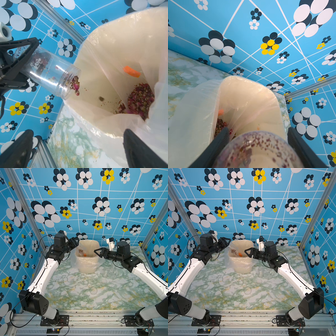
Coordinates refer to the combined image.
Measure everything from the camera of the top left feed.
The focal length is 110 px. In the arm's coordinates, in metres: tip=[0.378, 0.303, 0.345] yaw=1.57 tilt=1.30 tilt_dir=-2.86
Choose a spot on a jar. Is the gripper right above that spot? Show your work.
Jar: pixel (49, 74)
Spot straight below the gripper: (117, 148)
Error right in the picture ~ -0.062 m
Error up in the picture ~ 0.103 m
Picture right, in the arm's axes = (cos(yaw), sin(yaw)) = (cos(1.57), sin(1.57)) = (0.001, 1.000)
Picture up, in the arm's axes = (-sin(yaw), cos(yaw)) = (-1.000, 0.001)
Move = error right * picture right + error up * picture up = -0.062 * (0.001, 1.000) + 0.103 * (-1.000, 0.001) = (-0.103, -0.062) m
New position = tip + move = (0.378, 0.303) + (-0.103, -0.062) = (0.275, 0.241) m
Distance to move = sqrt((-0.103)**2 + (-0.062)**2) = 0.120 m
Lined up (within 0.02 m)? 0.120 >= 0.02, so no
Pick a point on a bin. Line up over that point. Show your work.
Bin: pixel (114, 36)
Spot straight below the gripper: (117, 148)
Error right in the picture ~ 0.044 m (as if seen from straight overhead; perspective puts the point's pixel left of the landing spot)
Error up in the picture ~ 0.219 m
Picture right, in the arm's axes = (cos(yaw), sin(yaw)) = (cos(1.57), sin(1.57)) = (0.001, 1.000)
Picture up, in the arm's axes = (-sin(yaw), cos(yaw)) = (-1.000, 0.001)
Move = error right * picture right + error up * picture up = 0.044 * (0.001, 1.000) + 0.219 * (-1.000, 0.001) = (-0.219, 0.044) m
New position = tip + move = (0.378, 0.303) + (-0.219, 0.044) = (0.159, 0.347) m
Distance to move = sqrt((-0.219)**2 + 0.044**2) = 0.223 m
Lined up before the move (within 0.02 m)? 0.223 >= 0.02, so no
